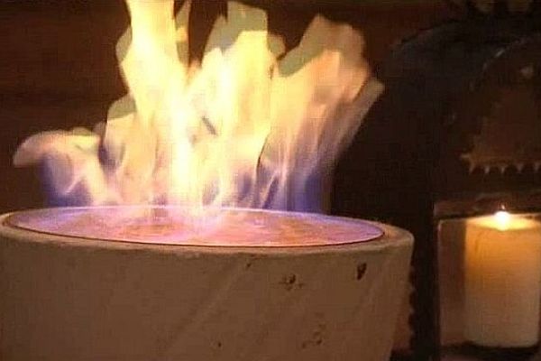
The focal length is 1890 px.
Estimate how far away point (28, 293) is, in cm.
125.8
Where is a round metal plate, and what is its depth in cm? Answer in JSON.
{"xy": [196, 225], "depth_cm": 137.2}
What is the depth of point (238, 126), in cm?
161.4
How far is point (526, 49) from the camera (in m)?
1.67
